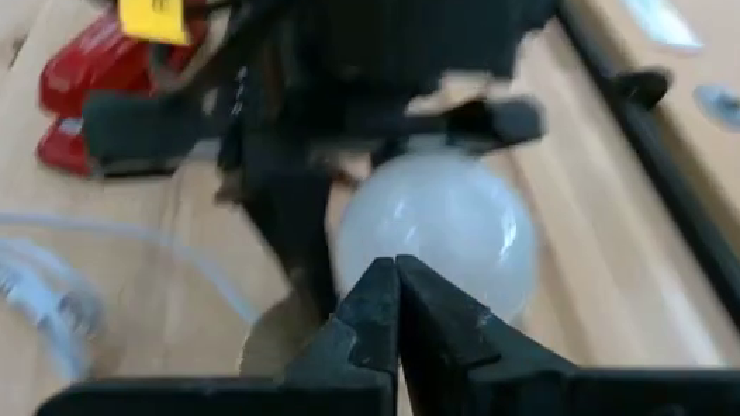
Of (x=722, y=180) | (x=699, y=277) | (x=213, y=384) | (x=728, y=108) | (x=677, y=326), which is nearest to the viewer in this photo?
(x=213, y=384)

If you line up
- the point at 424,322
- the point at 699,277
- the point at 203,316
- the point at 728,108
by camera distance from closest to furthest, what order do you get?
the point at 424,322, the point at 203,316, the point at 699,277, the point at 728,108

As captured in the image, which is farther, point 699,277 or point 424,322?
point 699,277

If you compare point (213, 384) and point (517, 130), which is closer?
point (213, 384)

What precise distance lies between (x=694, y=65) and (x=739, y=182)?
21.9 cm

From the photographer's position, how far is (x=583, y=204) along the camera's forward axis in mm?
398

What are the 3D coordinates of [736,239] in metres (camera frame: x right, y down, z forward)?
(0.337, 0.029, 0.433)

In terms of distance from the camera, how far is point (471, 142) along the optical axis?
0.199 meters

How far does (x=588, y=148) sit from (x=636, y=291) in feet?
0.503

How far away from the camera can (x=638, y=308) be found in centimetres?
34.8

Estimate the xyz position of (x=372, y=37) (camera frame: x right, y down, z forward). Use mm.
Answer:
(0, -46, 124)

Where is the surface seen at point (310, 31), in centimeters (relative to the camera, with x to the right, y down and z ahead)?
(-1.9, -5.6, 14.4)

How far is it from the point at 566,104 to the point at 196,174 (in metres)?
0.378

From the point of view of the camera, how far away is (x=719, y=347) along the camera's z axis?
34.9cm

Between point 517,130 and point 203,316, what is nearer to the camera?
point 517,130

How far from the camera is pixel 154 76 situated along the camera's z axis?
0.308m

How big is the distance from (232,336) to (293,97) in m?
0.152

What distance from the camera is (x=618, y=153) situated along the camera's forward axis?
18.03 inches

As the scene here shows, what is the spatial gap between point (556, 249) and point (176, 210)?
27.7 centimetres

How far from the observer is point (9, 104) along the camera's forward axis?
29.1cm

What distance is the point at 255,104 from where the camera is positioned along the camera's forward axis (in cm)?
15.3

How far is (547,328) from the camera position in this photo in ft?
1.028

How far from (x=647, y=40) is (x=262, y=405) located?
74.3 centimetres
